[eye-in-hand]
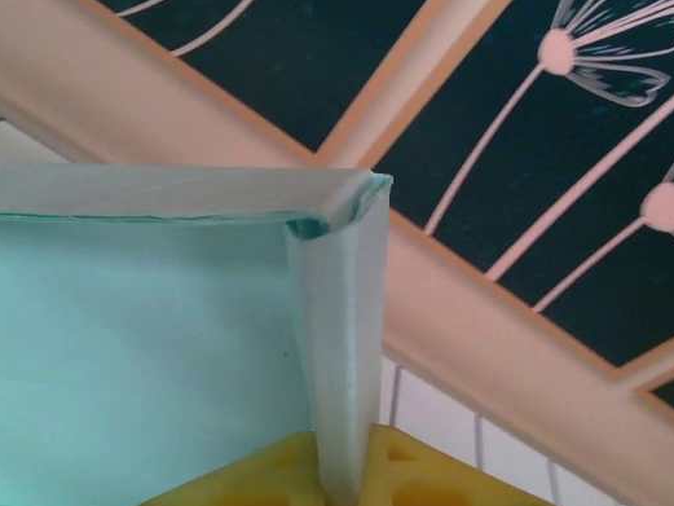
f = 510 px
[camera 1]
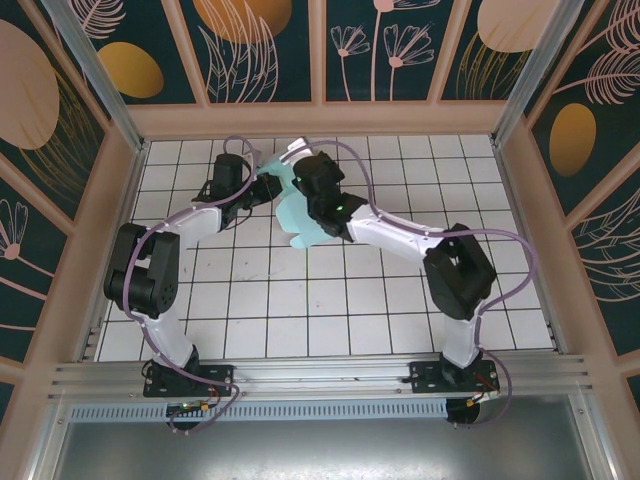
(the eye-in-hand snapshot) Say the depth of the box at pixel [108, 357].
About 5.5 in
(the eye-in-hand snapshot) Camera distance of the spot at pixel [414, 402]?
About 18.3 in
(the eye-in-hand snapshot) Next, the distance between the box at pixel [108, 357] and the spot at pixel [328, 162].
About 11.8 in
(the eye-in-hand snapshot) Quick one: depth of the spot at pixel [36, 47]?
About 15.9 in
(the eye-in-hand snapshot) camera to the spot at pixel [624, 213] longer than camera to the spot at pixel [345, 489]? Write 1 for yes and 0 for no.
1
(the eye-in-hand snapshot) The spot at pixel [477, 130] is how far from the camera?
About 15.0 in
